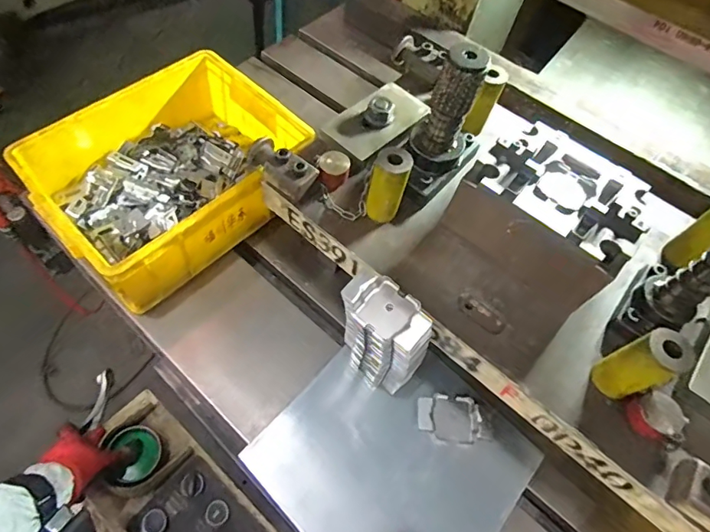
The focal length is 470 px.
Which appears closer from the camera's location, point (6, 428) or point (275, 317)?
point (275, 317)

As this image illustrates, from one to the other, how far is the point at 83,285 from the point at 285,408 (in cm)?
135.2

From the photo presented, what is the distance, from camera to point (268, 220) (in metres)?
0.717

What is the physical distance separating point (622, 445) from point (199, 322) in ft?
1.653

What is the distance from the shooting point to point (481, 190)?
524mm

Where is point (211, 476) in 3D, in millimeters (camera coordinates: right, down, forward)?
(-206, 297, 675)

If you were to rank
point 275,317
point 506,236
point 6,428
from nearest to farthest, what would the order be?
point 506,236 → point 275,317 → point 6,428

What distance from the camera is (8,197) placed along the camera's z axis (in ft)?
2.262

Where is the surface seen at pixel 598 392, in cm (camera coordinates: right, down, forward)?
(25.3, 13.0, 52.3)

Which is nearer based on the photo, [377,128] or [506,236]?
[506,236]

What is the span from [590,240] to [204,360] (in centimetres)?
47.4

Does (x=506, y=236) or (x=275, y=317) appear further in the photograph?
(x=275, y=317)

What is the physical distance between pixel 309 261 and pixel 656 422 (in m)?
0.437

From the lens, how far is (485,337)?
0.545 m

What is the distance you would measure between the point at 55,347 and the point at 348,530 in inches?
57.18

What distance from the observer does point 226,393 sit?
1.947ft

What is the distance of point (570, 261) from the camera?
1.657 feet

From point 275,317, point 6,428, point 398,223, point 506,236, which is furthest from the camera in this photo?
point 6,428

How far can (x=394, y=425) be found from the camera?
61.0 cm

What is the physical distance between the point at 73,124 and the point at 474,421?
666 millimetres

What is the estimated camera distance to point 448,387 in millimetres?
631

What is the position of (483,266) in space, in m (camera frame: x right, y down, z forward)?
(0.153, -0.001, 0.579)

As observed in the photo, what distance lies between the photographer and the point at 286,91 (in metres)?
0.838
